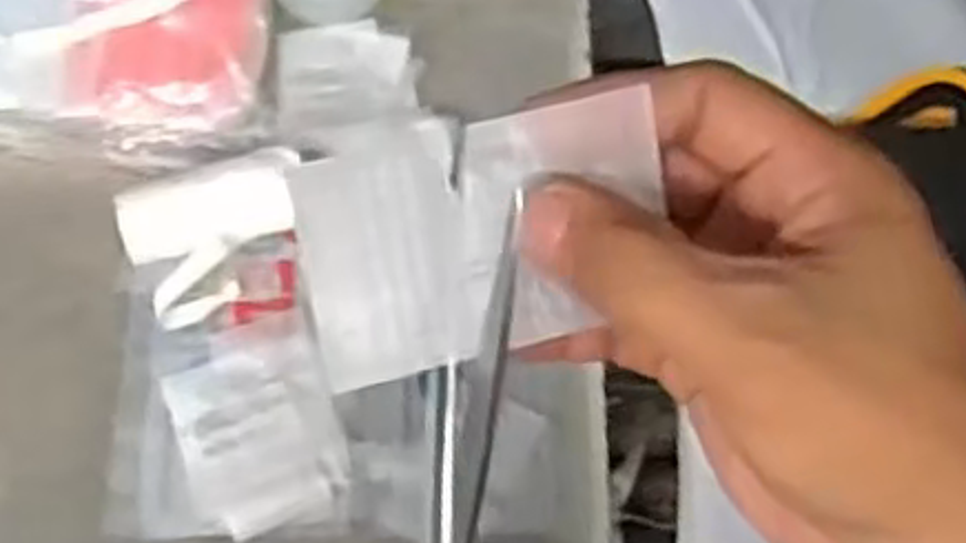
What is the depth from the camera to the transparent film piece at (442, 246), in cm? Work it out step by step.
Edge pixels: (301, 282), (664, 190)
Real span across the line of sight ≈ 8.5 cm
Apparent span = √((664 - 301)² + (282 - 190)²) = 374 px
Focal length ≈ 1340 px
Distance from the camera = focal length × real span / apparent span = 1340 × 8.5 / 374 = 30.5 cm
